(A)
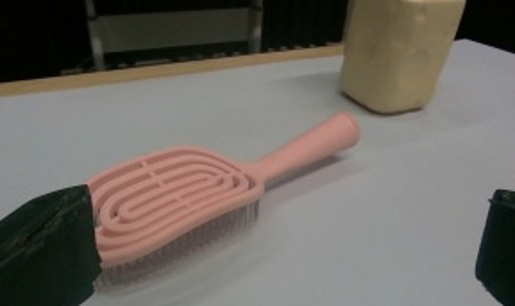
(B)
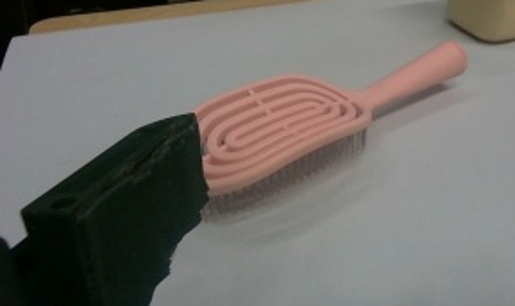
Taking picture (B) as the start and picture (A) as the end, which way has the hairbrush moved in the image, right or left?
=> left
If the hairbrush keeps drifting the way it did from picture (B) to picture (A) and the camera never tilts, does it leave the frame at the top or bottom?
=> bottom
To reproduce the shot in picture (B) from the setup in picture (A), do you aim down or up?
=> down
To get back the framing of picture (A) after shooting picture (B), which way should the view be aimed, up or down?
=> up
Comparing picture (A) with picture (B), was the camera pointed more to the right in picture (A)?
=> yes
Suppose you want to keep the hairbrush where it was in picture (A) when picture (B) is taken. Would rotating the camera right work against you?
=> no
